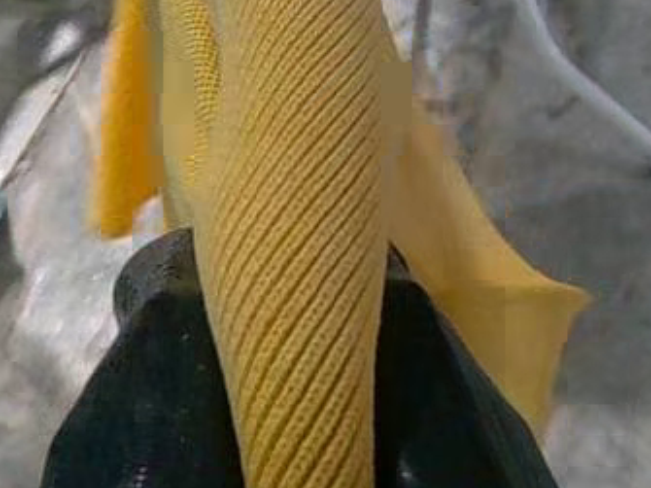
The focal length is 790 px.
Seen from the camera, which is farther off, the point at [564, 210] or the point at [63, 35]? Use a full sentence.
Comparing how far the point at [564, 210] and the point at [63, 35] are from the camera, the farther is the point at [63, 35].

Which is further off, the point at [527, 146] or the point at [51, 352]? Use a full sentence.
Of the point at [527, 146] and the point at [51, 352], the one sitting further away is the point at [527, 146].

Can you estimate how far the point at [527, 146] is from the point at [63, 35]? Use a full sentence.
A string stretched from the point at [63, 35] to the point at [527, 146] would measure 28.7 inches.

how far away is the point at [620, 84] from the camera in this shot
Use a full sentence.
The camera sees the point at [620, 84] at a depth of 44.5 inches.

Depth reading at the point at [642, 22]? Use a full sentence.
From the look of it, the point at [642, 22] is 47.7 inches from the camera.

